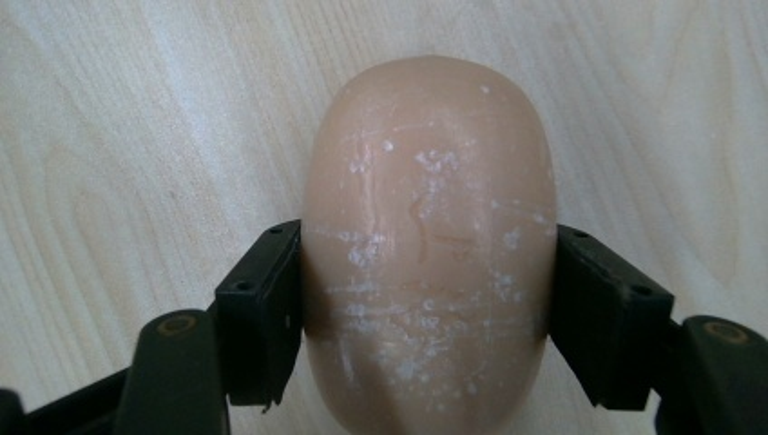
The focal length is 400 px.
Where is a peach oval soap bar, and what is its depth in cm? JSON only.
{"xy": [428, 227], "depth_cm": 6.8}
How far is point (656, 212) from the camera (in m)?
0.117
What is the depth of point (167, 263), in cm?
11.2
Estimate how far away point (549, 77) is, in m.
0.113
